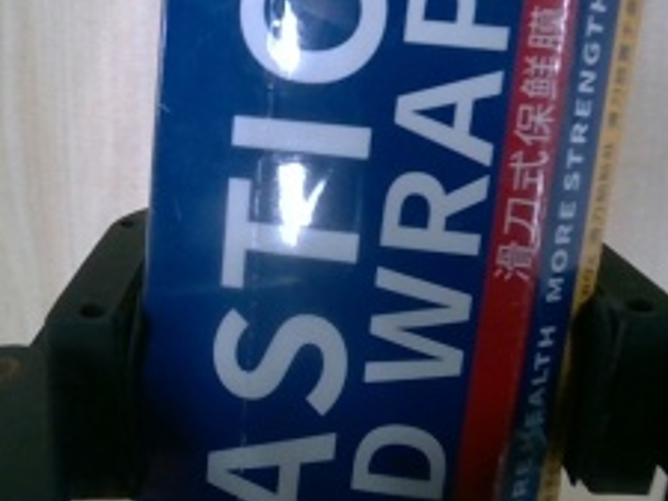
- In the actual world, point (544, 499) is how far from the box located at (375, 226) in metres?
- 0.040 meters
- How far back from the lens is the box located at (375, 226) in metres?
- It's roughly 0.072 meters from the lens.
- How far do you reckon point (78, 306) is from point (414, 327) in metres?
- Just about 0.039 meters.
- How far from point (244, 271) is point (405, 375) in metres?
- Somewhere around 0.022 meters.
- Depth to point (414, 327), please. Report lengths in metres.
- About 0.074 meters from the camera.
- Depth estimate for point (544, 499), please. Report lengths in metres.
- Somewhere near 0.083 meters.
- Point (473, 380) and point (230, 375): distance in metres?
- Best guess: 0.028 meters.
